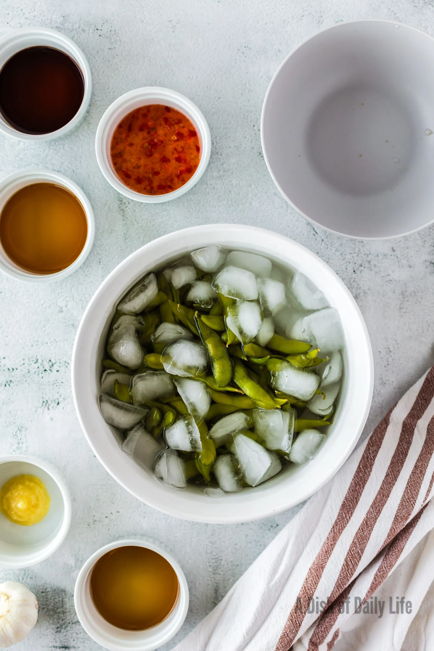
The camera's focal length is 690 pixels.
* **the edamame pod at 215,353 distance from viewpoint:** 519 millimetres
* **lens-to-white ceramic dish at 282,482 distance:** 511 millimetres
* **camera range to the ice cube at 254,459:** 517 millimetres
* **measured depth of the white bowl of edamame and ice at 222,372:** 518 millimetres
* **viewer distance to pixel 423,44:** 541 millimetres
* **range pixel 155,181 to the white bowl of edamame and ice at 222,372:** 177 millimetres
